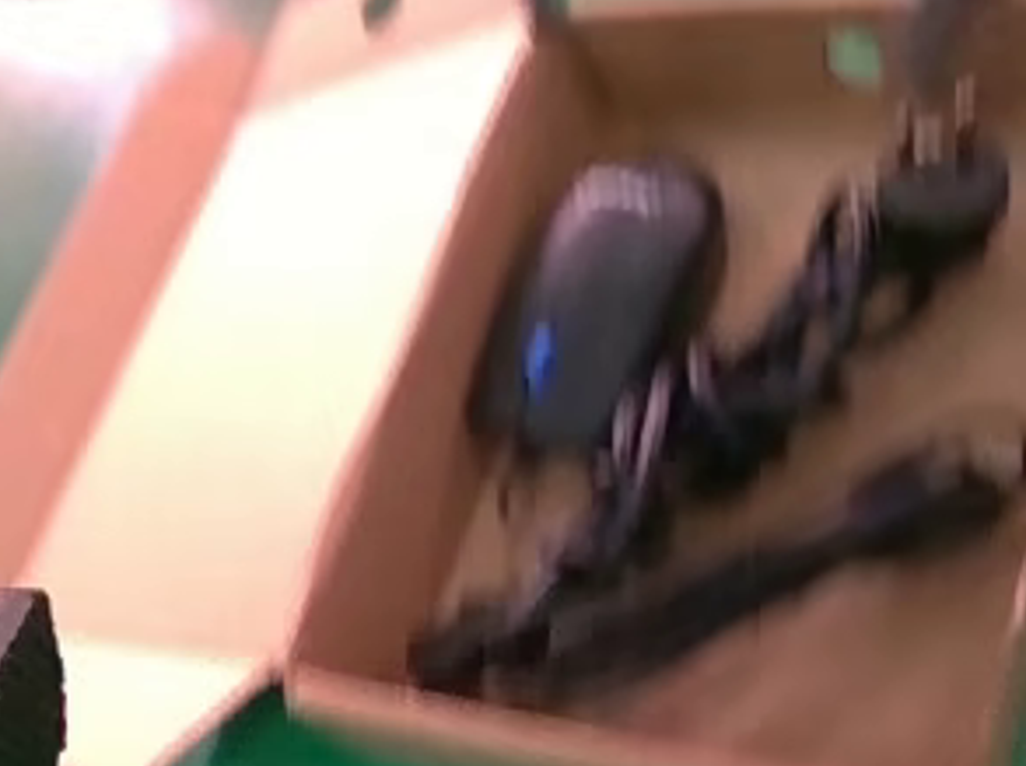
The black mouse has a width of 5.3 cm.
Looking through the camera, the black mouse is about 45.2 cm away.
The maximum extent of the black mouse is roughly 10.0 cm.
